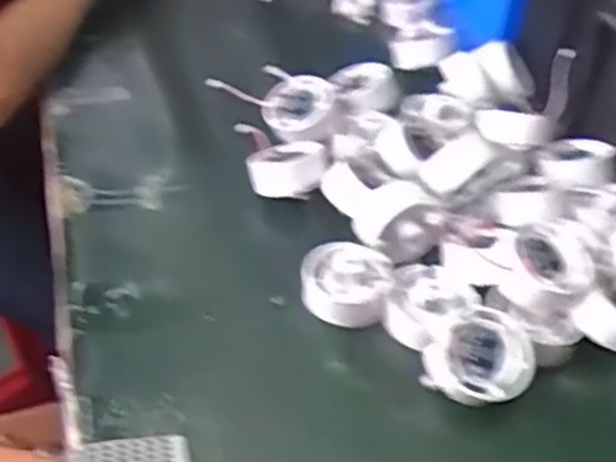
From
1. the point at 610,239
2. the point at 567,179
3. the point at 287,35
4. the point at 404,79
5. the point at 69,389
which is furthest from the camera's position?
the point at 287,35

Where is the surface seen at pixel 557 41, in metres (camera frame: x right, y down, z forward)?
(0.198, -0.151, 0.658)

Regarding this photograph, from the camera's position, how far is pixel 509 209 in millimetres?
591

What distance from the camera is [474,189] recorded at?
576mm

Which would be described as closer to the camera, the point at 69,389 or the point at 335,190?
the point at 69,389

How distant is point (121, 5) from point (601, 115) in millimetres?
623

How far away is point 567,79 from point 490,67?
0.070 m

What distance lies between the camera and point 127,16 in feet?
3.381

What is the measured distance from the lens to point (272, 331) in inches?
21.11

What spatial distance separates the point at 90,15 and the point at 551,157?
2.223 ft

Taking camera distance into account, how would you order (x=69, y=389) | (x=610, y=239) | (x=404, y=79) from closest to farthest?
(x=69, y=389) → (x=610, y=239) → (x=404, y=79)

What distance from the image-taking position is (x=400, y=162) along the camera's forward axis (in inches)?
25.09

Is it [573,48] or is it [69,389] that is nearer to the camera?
[69,389]

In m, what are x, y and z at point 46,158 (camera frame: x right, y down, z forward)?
(-0.213, -0.059, 0.653)

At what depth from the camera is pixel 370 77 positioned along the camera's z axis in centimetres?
71.1

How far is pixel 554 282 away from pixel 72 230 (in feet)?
1.057

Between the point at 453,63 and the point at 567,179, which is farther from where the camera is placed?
the point at 453,63

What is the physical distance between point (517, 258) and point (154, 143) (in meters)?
0.348

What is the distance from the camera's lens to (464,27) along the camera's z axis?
79.3cm

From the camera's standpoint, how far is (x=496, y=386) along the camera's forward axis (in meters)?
0.473

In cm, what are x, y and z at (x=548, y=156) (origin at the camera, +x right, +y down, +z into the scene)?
(18.9, -5.9, 64.9)

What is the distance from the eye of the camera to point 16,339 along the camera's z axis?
3.436 feet

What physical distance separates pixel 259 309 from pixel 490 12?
39.7 cm
